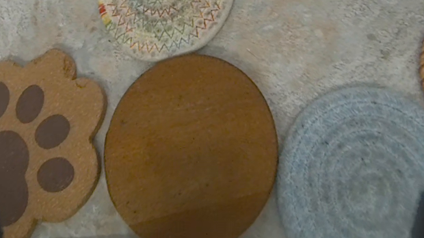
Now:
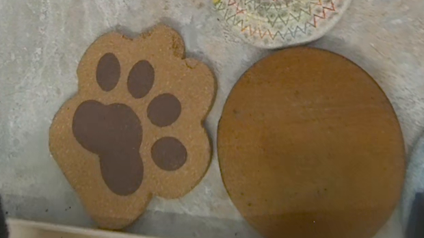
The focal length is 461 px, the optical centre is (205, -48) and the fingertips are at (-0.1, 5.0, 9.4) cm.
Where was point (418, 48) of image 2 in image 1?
[286, 48]
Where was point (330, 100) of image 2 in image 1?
[211, 100]
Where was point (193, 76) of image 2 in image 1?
[83, 94]
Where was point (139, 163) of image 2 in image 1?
[24, 189]
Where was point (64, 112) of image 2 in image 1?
out of view
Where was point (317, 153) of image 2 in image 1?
[199, 151]
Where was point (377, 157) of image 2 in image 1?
[253, 147]
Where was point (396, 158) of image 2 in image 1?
[269, 145]
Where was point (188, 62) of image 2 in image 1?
[79, 82]
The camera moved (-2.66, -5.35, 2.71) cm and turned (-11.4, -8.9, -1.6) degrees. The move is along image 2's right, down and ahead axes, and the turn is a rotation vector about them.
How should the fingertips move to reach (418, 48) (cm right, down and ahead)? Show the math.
Same point in image 1: (286, 48)
Lens distortion: small
Without the rotation = (286, 48) rotated by (11.4, 8.9, 1.6) degrees = (359, -40)
Disparity in y = -40 - 48 = -88 px
Pixels from centre = -40 - (-48) = 8 px
Depth = (focal length × move down - pixels from centre × move ahead) / disparity = (461 × (-5.35) - 8 × 2.71) / (-88) = (-2466.35 - 21.68) / (-88) = -2488.03 / (-88) = 28.3 cm
Right of the camera ≈ 13.1 cm
Down from the camera ≈ 5.6 cm
From the fingertips = (right, down, depth) - fingertips = (13.1, 5.6, 28.3) - (-0.1, 5.0, 9.4) = (13.2, 0.6, 18.9) cm
Is that point where the fingertips would close? no
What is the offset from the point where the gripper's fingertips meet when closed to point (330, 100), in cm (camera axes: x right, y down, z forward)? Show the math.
Same point in image 1: (211, 100)
Lens distortion: small
Without the rotation = (211, 100) rotated by (11.4, 8.9, 1.6) degrees = (279, 6)
Disparity in y = 6 - 100 = -94 px
Pixels from centre = 6 - (-48) = 54 px
Depth = (focal length × move down - pixels from centre × move ahead) / disparity = (461 × (-5.35) - 54 × 2.71) / (-94) = (-2466.35 - 146.34) / (-94) = -2612.69 / (-94) = 27.8 cm
Right of the camera ≈ 7.6 cm
Down from the camera ≈ 8.5 cm
From the fingertips = (right, down, depth) - fingertips = (7.6, 8.5, 27.8) - (-0.1, 5.0, 9.4) = (7.7, 3.5, 18.4) cm
Is that point where the fingertips would close? no
